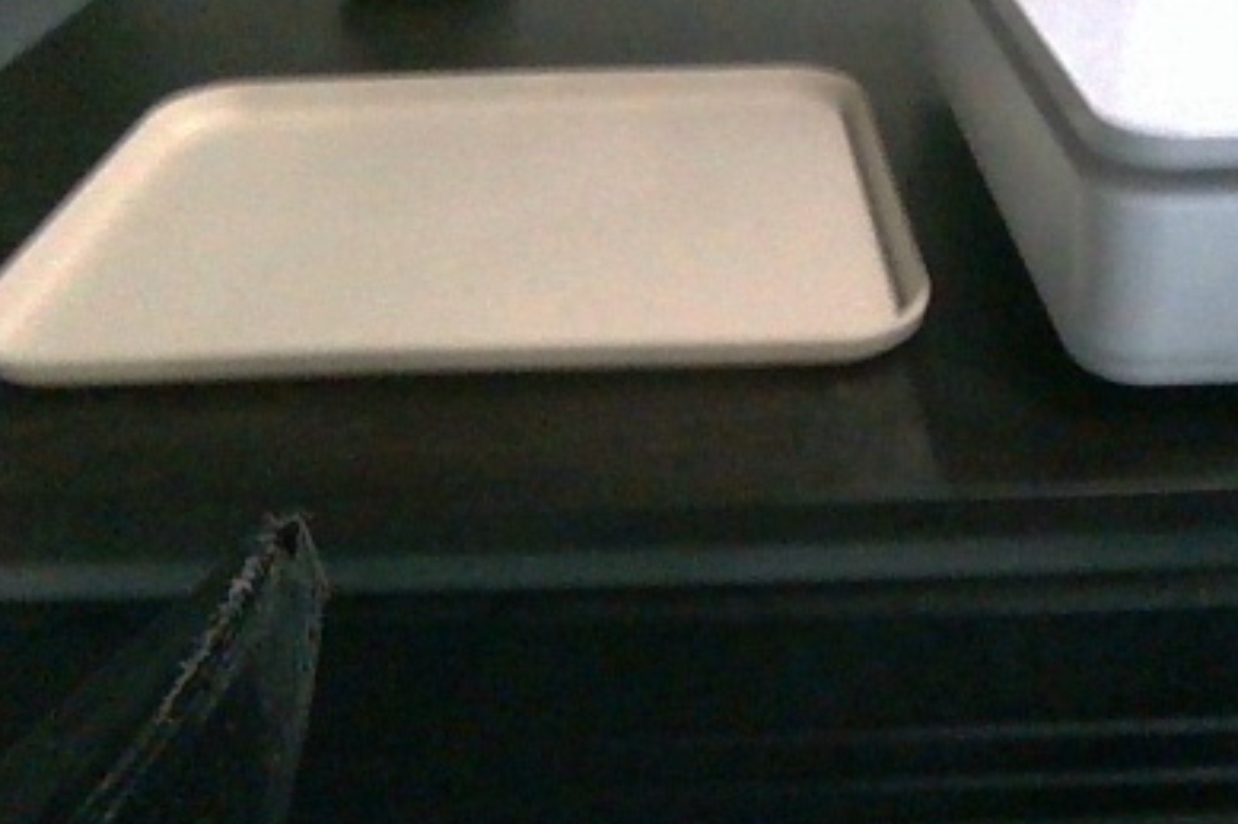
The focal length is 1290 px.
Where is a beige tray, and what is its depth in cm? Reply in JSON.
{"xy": [704, 211], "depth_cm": 47.4}
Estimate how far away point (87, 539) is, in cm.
33.5
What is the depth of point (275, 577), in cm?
9.2
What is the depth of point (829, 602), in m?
0.35
